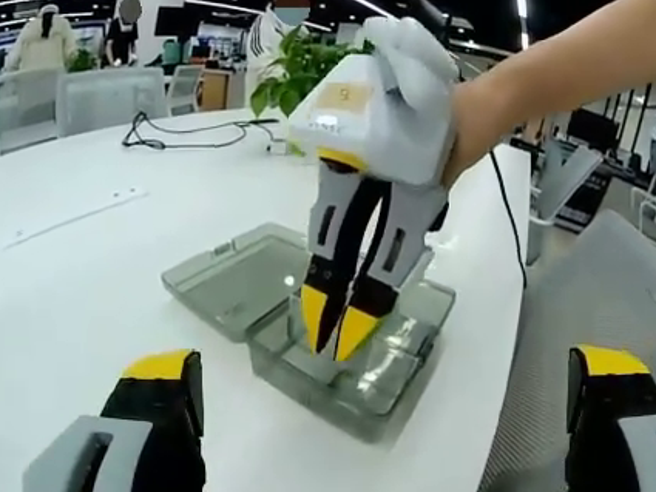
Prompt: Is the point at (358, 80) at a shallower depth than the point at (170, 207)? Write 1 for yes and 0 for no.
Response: 1

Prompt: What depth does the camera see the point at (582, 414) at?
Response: approx. 65 millimeters

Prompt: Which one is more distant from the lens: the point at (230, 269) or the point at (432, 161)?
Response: the point at (230, 269)

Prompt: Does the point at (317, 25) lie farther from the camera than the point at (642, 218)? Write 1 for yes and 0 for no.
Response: 1

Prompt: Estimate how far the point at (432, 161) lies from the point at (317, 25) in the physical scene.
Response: approx. 6239 millimeters

